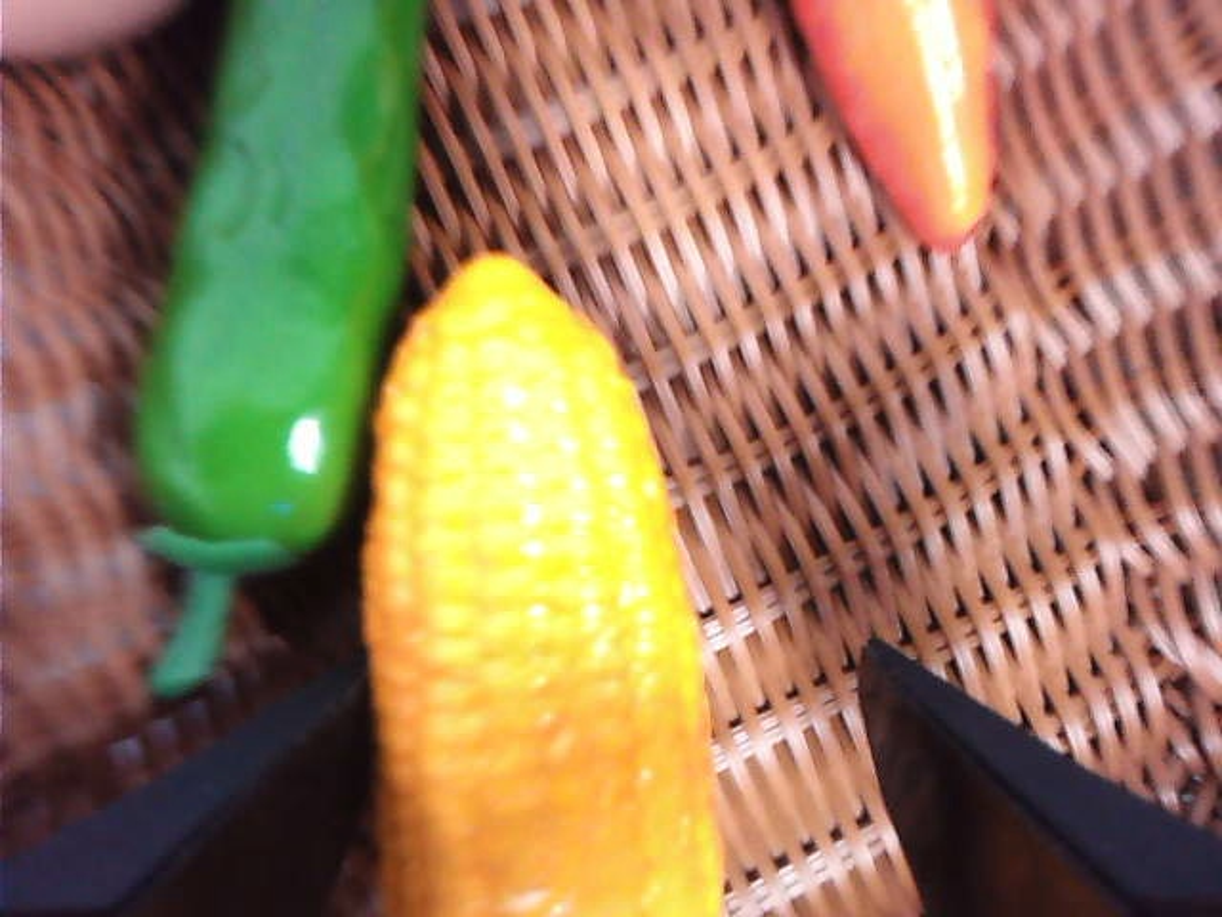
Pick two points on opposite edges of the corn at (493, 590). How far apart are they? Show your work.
Real size ~ 4.1 cm
Edge pixels: (366, 598), (684, 580)
Size in pixels = sqrt((684 - 366)**2 + (598 - 580)**2) = 319 px
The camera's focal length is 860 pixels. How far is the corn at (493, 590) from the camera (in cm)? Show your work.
Distance from the camera = focal length * real size / size in pixels = 860 * 4.1 / 319 = 11.1 cm
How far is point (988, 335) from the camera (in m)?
0.152
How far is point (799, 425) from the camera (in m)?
0.152
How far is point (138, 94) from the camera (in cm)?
14.3
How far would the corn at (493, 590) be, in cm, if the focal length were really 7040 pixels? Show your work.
Distance from the camera = focal length * real size / size in pixels = 7040 * 4.1 / 319 = 90.5 cm
